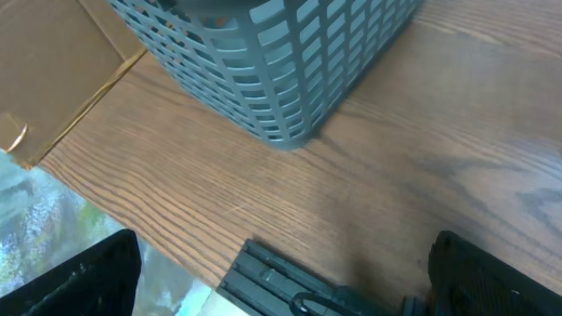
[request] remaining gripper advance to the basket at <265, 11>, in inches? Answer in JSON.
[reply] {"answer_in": 6.8}
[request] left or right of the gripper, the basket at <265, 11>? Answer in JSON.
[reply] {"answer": "left"}
